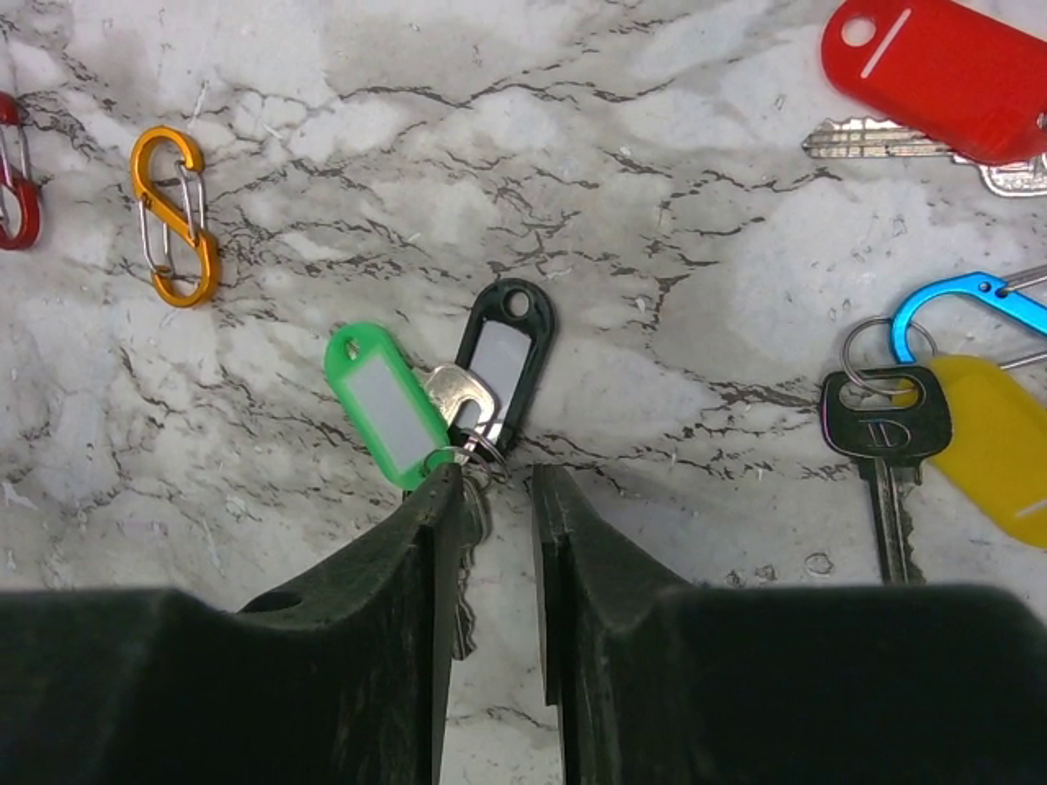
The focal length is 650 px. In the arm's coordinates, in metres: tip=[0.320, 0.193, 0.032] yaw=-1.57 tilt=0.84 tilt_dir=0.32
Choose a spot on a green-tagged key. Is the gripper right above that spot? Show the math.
Green-tagged key: pixel (386, 404)
Spot straight below the gripper: (521, 460)
Error right in the image ~ -0.035 m
Error up in the image ~ 0.014 m
Image right, in the arm's axes = (cos(yaw), sin(yaw)) = (cos(-1.57), sin(-1.57)) = (0.001, -1.000)
Image up, in the arm's axes = (-sin(yaw), cos(yaw)) = (1.000, 0.001)
Move = error right * image right + error up * image up = -0.035 * (0.001, -1.000) + 0.014 * (1.000, 0.001) = (0.014, 0.035) m
New position = tip + move = (0.320, 0.193) + (0.014, 0.035) = (0.334, 0.228) m
Distance to move = sqrt(0.014**2 + 0.035**2) = 0.038 m
Lined up (within 0.02 m)? 0.038 >= 0.02, so no
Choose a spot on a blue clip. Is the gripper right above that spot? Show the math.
Blue clip: pixel (998, 293)
Spot straight below the gripper: (521, 460)
Error right in the image ~ 0.102 m
Error up in the image ~ 0.040 m
Image right, in the arm's axes = (cos(yaw), sin(yaw)) = (cos(-1.57), sin(-1.57)) = (0.001, -1.000)
Image up, in the arm's axes = (-sin(yaw), cos(yaw)) = (1.000, 0.001)
Move = error right * image right + error up * image up = 0.102 * (0.001, -1.000) + 0.040 * (1.000, 0.001) = (0.040, -0.102) m
New position = tip + move = (0.320, 0.193) + (0.040, -0.102) = (0.360, 0.091) m
Distance to move = sqrt(0.040**2 + (-0.102)**2) = 0.110 m
Lined up (within 0.02 m)? 0.110 >= 0.02, so no
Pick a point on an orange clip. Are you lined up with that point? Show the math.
Orange clip: pixel (175, 219)
Spot straight below the gripper: (521, 460)
Error right in the image ~ -0.100 m
Error up in the image ~ 0.065 m
Image right, in the arm's axes = (cos(yaw), sin(yaw)) = (cos(-1.57), sin(-1.57)) = (0.001, -1.000)
Image up, in the arm's axes = (-sin(yaw), cos(yaw)) = (1.000, 0.001)
Move = error right * image right + error up * image up = -0.100 * (0.001, -1.000) + 0.065 * (1.000, 0.001) = (0.065, 0.100) m
New position = tip + move = (0.320, 0.193) + (0.065, 0.100) = (0.385, 0.293) m
Distance to move = sqrt(0.065**2 + 0.100**2) = 0.119 m
Lined up (within 0.02 m)? 0.119 >= 0.02, so no
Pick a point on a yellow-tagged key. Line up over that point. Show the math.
Yellow-tagged key: pixel (993, 458)
Spot straight below the gripper: (521, 460)
Error right in the image ~ 0.102 m
Error up in the image ~ 0.007 m
Image right, in the arm's axes = (cos(yaw), sin(yaw)) = (cos(-1.57), sin(-1.57)) = (0.001, -1.000)
Image up, in the arm's axes = (-sin(yaw), cos(yaw)) = (1.000, 0.001)
Move = error right * image right + error up * image up = 0.102 * (0.001, -1.000) + 0.007 * (1.000, 0.001) = (0.007, -0.102) m
New position = tip + move = (0.320, 0.193) + (0.007, -0.102) = (0.327, 0.091) m
Distance to move = sqrt(0.007**2 + (-0.102)**2) = 0.102 m
Lined up before the move (within 0.02 m)? 0.102 >= 0.02, so no
